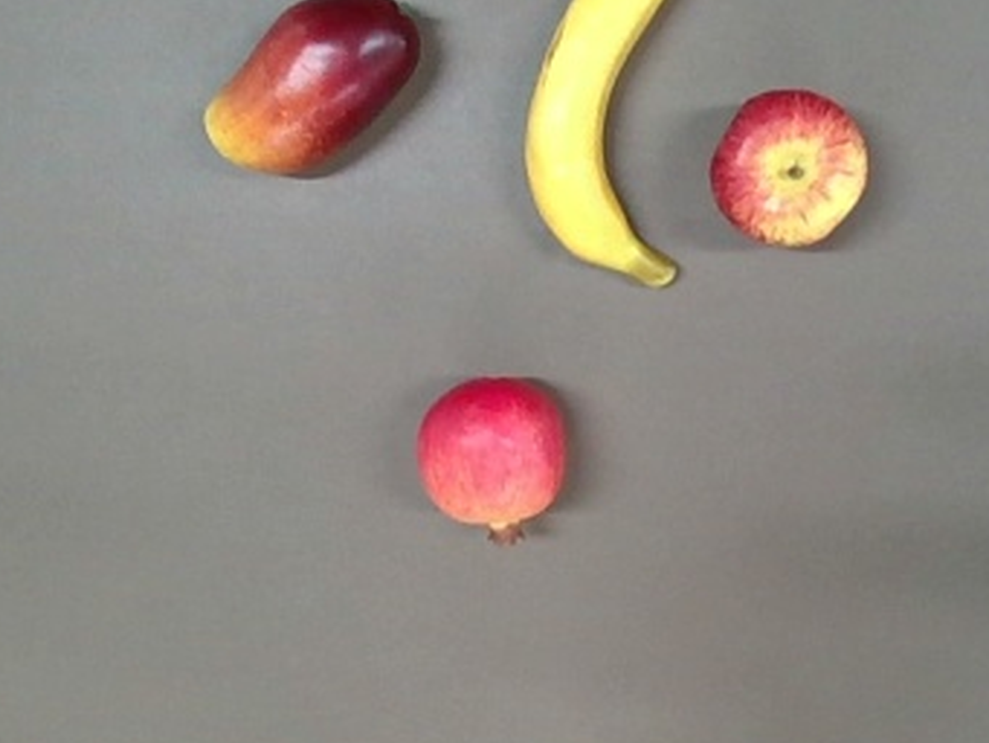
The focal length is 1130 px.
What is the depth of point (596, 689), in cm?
64.9
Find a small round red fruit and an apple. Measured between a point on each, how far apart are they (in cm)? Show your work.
Small round red fruit: at (488, 442), depth ≈ 56.4 cm
Apple: at (793, 149), depth ≈ 51.8 cm
Offset across the image ≈ 19.7 cm
Depth offset = 56.4 - 51.8 = 4.6 cm
Total distance = sqrt(offset across the image^2 + depth offset^2) = sqrt(19.7^2 + 4.6^2) = 20.2 cm
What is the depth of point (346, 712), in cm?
67.4
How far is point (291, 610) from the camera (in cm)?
66.7
